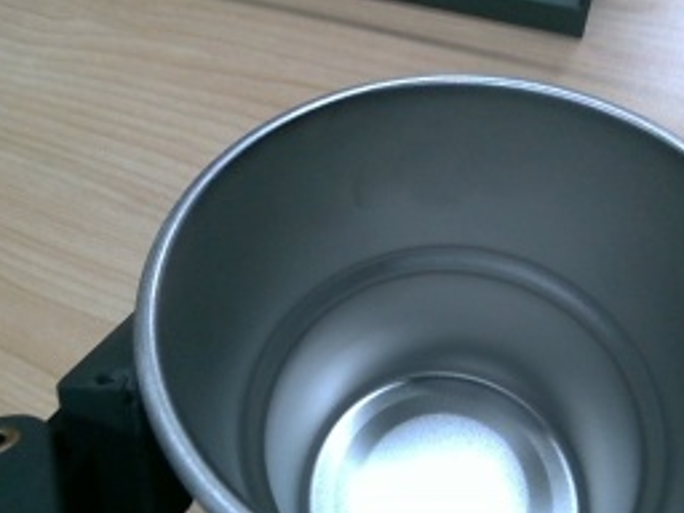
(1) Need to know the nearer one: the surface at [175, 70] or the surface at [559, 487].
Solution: surface at [559, 487]
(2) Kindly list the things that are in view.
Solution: A metal cup, a wood-grain surface, a black gripper part and a dark object at the top edge.
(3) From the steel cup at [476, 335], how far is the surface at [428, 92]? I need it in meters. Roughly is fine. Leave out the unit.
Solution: 0.05
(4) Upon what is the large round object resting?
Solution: A light wood-grain surface.
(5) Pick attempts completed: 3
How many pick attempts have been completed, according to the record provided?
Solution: According to the record, 3 pick attempts have been completed.
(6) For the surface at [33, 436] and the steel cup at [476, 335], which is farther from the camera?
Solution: steel cup at [476, 335]
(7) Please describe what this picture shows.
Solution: The picture shows an empty metal cup viewed from above on a light wood-grain surface, with dark objects partly visible at the lower left and the top edge.
